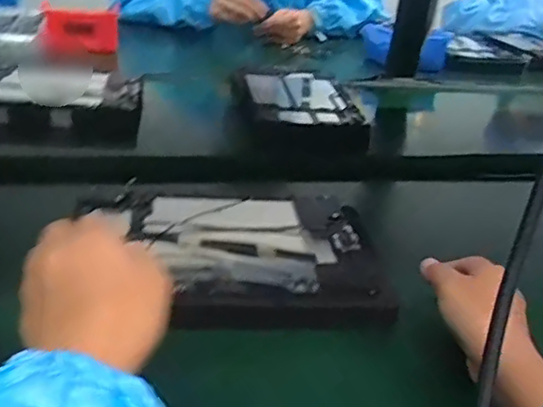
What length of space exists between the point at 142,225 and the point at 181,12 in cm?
73.9

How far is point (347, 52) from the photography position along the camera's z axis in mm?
1135

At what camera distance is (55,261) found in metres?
0.28

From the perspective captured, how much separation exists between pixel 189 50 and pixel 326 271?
82.7 cm

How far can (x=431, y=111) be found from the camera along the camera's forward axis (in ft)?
3.78

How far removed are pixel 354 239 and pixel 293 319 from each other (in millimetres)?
105

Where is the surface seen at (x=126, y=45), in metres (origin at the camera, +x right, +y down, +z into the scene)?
(-0.292, -0.319, 1.175)

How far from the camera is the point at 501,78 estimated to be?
114.8cm

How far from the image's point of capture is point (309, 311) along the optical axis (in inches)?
17.11

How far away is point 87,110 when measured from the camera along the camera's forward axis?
71.1 centimetres

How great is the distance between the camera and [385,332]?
423 millimetres

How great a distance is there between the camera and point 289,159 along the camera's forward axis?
0.75 metres

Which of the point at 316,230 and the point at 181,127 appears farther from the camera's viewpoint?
the point at 181,127

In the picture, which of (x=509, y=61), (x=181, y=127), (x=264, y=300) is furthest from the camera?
(x=181, y=127)

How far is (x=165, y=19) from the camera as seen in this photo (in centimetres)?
112.8

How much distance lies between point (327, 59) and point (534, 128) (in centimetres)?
44.0

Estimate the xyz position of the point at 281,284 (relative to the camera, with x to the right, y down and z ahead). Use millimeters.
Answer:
(8, 60, 436)

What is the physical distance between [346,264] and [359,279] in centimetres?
1.9

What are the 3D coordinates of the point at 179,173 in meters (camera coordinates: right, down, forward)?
(-0.113, -0.037, 0.719)

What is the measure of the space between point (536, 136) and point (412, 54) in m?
0.37

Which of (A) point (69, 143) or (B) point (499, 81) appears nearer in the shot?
(A) point (69, 143)

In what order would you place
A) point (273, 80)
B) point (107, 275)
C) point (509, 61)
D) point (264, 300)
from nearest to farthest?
point (107, 275), point (264, 300), point (273, 80), point (509, 61)

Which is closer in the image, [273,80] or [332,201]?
[332,201]
